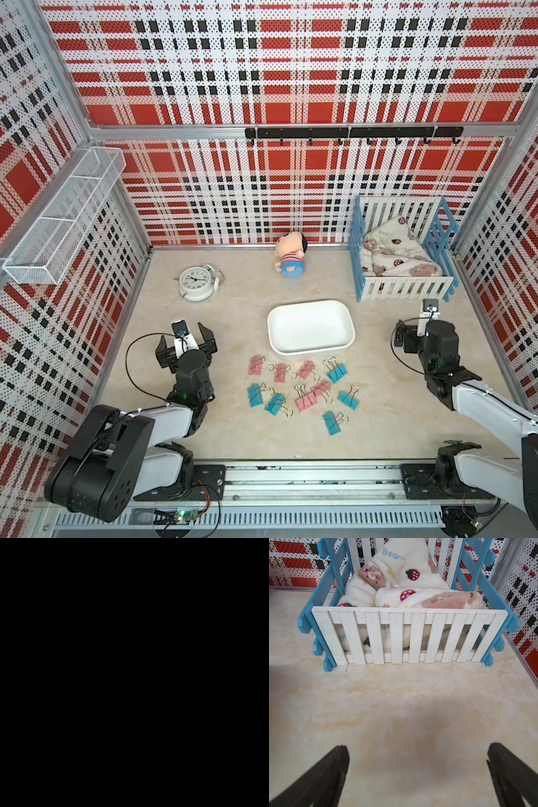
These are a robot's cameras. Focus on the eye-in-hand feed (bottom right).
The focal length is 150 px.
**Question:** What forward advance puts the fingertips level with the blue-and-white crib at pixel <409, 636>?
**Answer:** about 19 centimeters

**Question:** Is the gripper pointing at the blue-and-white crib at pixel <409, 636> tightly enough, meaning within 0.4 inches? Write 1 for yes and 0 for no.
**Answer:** 0

